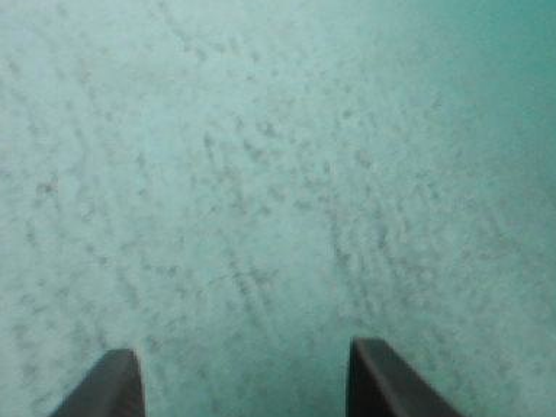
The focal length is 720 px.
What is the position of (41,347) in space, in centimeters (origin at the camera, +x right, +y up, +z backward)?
(-7.8, -4.6, -23.4)

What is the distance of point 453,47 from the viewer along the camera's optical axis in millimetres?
422

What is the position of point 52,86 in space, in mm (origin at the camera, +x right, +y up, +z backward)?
(-90, 49, -284)

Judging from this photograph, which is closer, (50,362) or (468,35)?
(50,362)

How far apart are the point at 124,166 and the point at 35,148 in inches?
1.36

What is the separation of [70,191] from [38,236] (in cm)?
2.3

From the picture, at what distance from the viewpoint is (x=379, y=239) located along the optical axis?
33.1 cm

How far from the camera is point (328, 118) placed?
35.2 centimetres

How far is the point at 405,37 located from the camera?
410mm

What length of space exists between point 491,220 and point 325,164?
96 millimetres

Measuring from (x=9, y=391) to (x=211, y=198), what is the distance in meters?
0.111

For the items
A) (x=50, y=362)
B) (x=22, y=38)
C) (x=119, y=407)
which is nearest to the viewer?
(x=119, y=407)

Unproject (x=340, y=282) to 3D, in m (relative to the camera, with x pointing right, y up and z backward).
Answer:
(0.026, -0.032, -0.308)

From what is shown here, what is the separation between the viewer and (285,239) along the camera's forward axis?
0.304 metres

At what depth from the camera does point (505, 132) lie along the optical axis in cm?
41.0

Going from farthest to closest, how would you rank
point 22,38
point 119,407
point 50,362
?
point 22,38 > point 50,362 > point 119,407

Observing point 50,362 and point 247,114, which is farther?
point 247,114

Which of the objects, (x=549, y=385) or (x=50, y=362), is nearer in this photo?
(x=50, y=362)

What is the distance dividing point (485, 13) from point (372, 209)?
17.9 cm

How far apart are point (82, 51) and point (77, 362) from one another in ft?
0.441

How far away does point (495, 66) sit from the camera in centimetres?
42.7

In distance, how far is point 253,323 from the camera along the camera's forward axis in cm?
27.7

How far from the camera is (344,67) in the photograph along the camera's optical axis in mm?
375
